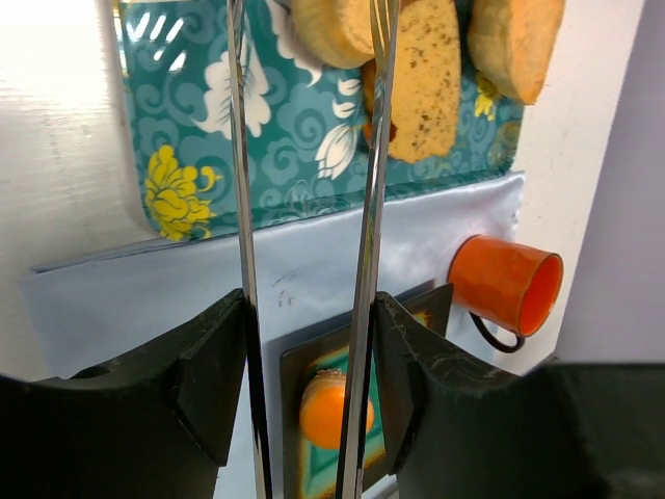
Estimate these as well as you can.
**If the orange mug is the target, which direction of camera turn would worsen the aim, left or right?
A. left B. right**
A

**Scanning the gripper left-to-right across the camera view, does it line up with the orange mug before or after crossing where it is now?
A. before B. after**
B

